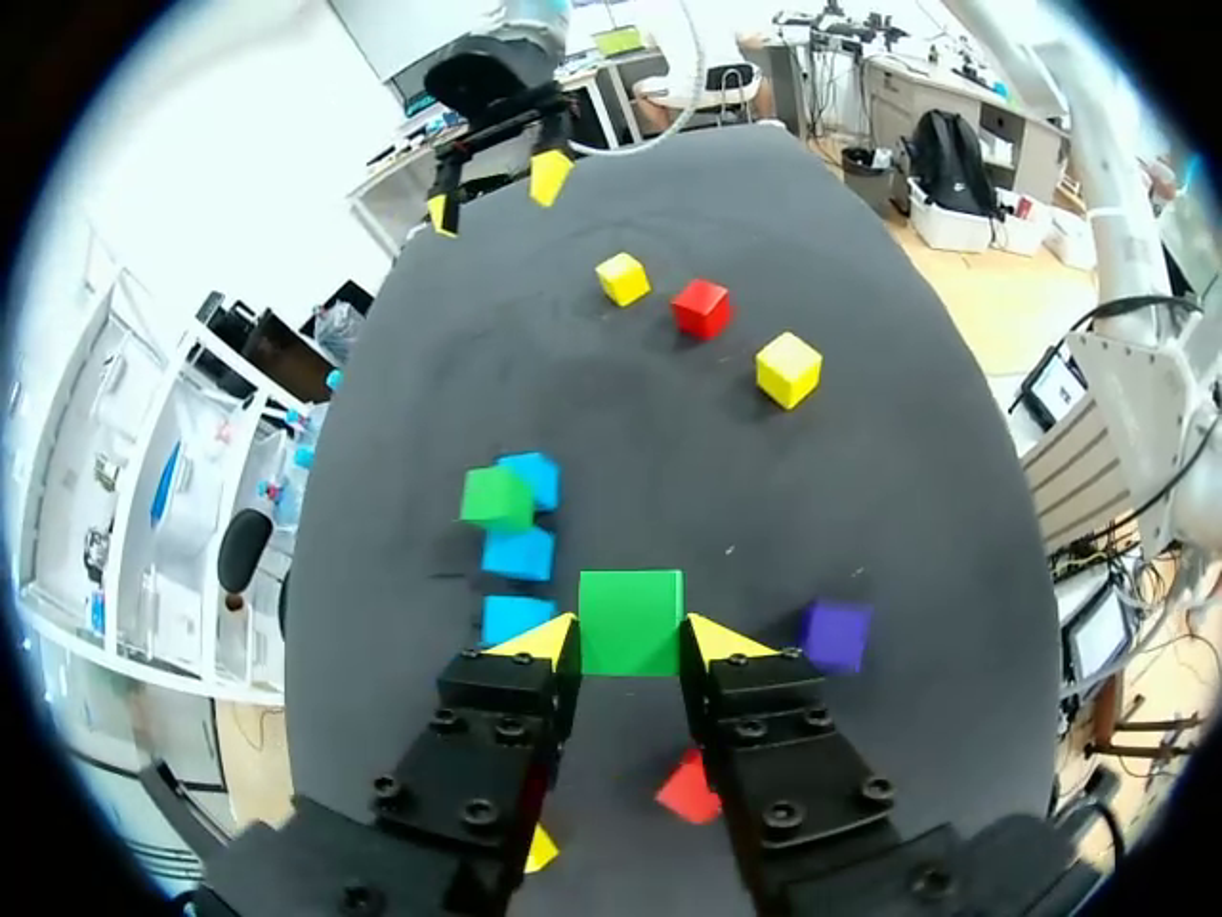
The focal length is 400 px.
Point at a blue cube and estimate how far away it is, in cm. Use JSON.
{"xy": [537, 469], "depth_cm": 24.7}
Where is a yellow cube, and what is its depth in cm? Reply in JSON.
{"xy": [787, 363], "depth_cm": 22.4}
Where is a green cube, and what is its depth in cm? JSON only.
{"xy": [631, 610], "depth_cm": 10.9}
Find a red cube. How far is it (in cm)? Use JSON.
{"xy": [701, 310], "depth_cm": 26.2}
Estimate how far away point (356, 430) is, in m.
0.373
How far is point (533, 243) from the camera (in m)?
0.419
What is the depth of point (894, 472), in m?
0.209
